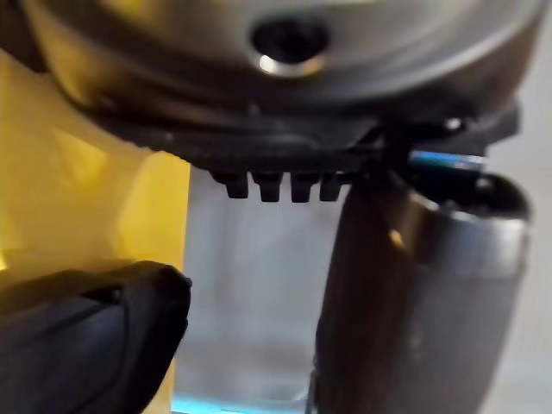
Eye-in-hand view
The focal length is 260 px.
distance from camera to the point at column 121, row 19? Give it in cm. 3.8 centimeters.
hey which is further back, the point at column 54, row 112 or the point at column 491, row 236 The point at column 54, row 112.
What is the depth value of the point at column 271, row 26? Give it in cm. 4.0 centimeters.
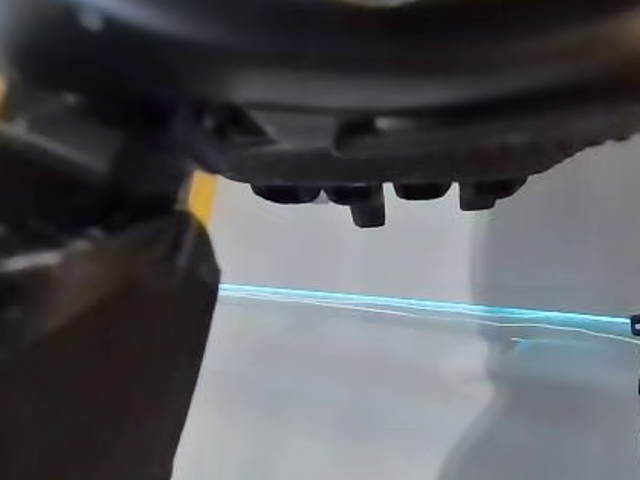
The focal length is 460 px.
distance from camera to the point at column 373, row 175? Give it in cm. 6.3 centimeters.
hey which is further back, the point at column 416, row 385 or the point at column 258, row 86 The point at column 416, row 385.
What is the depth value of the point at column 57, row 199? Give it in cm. 5.0 centimeters.
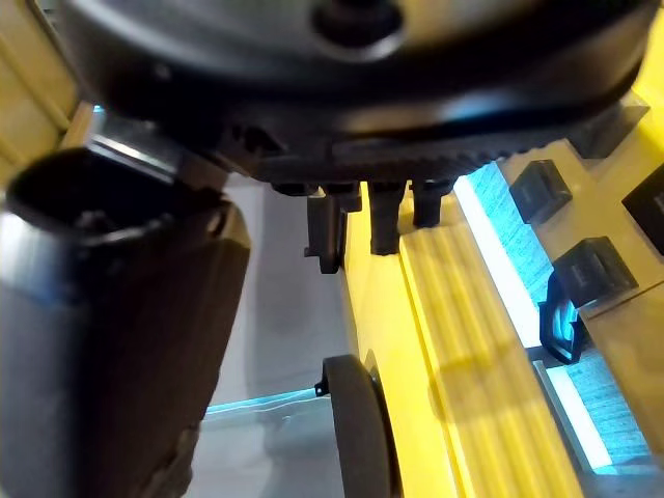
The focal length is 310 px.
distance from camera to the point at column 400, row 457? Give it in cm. 19.0 centimeters.
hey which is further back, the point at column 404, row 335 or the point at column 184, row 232 The point at column 404, row 335.
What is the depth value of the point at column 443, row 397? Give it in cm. 12.1 centimeters.
